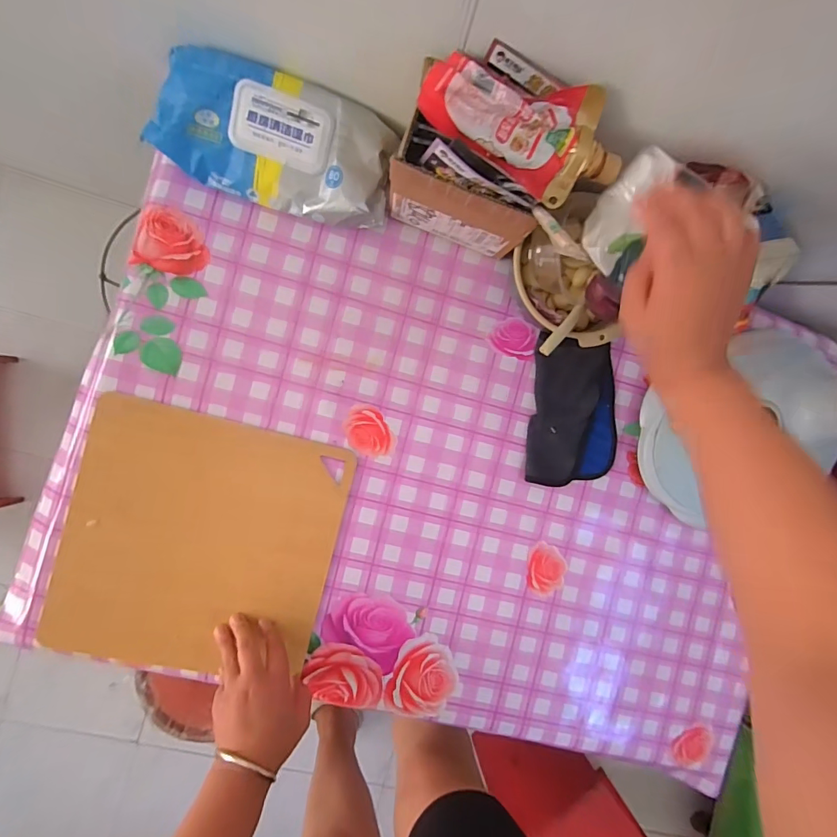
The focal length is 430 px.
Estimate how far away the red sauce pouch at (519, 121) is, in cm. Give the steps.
Opposite edges: (417, 108), (620, 158)
True span: about 17.7 cm
Apparent span = sqrt((620 - 417)^2 + (158 - 108)^2) = 209 px
Distance = focal length * true span / apparent span = 430 * 17.7 / 209 = 36.4 cm
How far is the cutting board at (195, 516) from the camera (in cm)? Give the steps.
Opposite edges: (64, 521), (325, 586)
True span: about 31.5 cm
Apparent span = sqrt((325 - 64)^2 + (586 - 521)^2) = 269 px
Distance = focal length * true span / apparent span = 430 * 31.5 / 269 = 50.4 cm
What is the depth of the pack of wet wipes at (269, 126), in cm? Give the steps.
Opposite edges: (158, 97), (388, 178)
True span: about 26.5 cm
Apparent span = sqrt((388 - 158)^2 + (178 - 97)^2) = 244 px
Distance = focal length * true span / apparent span = 430 * 26.5 / 244 = 46.7 cm
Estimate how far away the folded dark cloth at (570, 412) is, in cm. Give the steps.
Opposite edges: (571, 338), (564, 486)
True span: about 18.9 cm
Apparent span = sqrt((571 - 564)^2 + (486 - 338)^2) = 148 px
Distance = focal length * true span / apparent span = 430 * 18.9 / 148 = 54.9 cm
